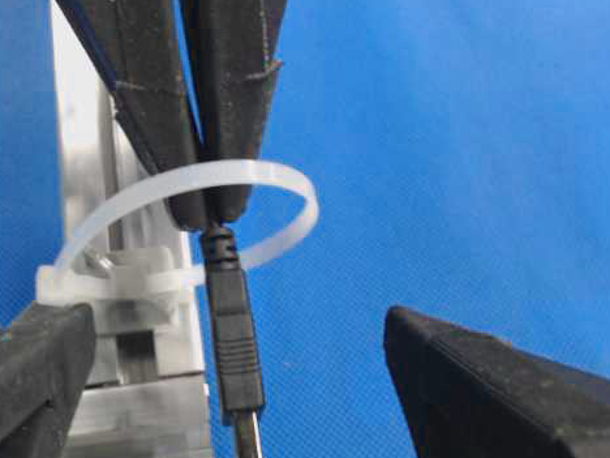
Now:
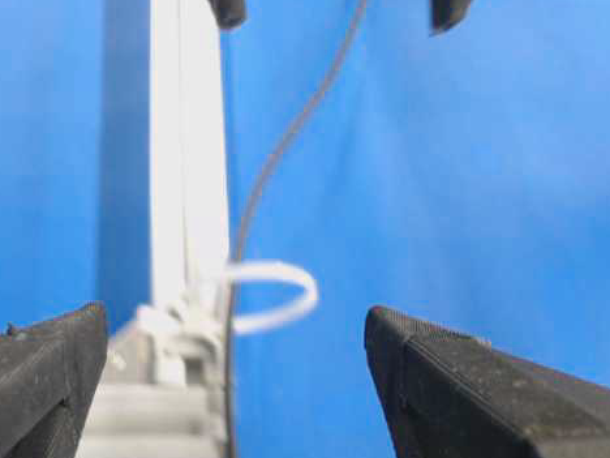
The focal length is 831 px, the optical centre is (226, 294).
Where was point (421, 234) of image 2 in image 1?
[483, 94]
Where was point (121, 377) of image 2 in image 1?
hidden
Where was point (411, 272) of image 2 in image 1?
[475, 152]
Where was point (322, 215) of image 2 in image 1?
[331, 87]
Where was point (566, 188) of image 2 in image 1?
out of view
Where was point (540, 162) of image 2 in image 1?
out of view
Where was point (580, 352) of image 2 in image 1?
out of view
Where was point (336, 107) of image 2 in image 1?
out of view
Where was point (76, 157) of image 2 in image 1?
out of view
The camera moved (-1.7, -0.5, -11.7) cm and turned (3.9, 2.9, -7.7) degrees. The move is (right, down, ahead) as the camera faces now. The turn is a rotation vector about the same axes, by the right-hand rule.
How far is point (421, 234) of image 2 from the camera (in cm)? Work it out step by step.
In image 1: (483, 94)
Lens distortion: small
Without the rotation = (483, 94) rotated by (-3.9, -2.9, 7.7) degrees = (455, 188)
Disparity in y = 188 - 234 = -46 px
Pixels from centre = 188 - 294 = -106 px
Depth = (focal length * move down - pixels from centre * move ahead) / disparity = (831 * (-0.5) - (-106) * (-11.7)) / (-46) = (-415.5 - 1240.2) / (-46) = -1655.7 / (-46) = 36.0 cm
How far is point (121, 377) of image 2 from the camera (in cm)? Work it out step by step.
In image 1: hidden, so can't triangulate
Estimated depth ≈ 28.6 cm
